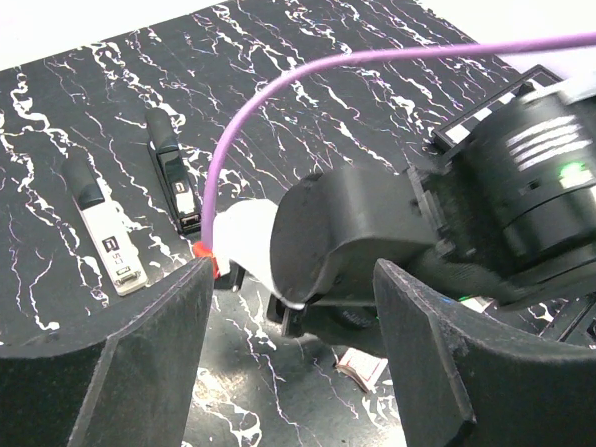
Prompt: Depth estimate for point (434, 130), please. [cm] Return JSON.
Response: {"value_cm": 56}

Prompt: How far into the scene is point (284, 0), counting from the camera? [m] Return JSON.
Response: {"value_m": 0.72}

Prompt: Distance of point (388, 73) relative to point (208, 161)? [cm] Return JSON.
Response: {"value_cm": 35}

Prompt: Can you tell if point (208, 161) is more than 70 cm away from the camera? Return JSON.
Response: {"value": false}

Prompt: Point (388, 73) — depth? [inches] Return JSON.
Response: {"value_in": 26}

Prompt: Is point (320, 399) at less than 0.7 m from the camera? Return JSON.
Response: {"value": true}

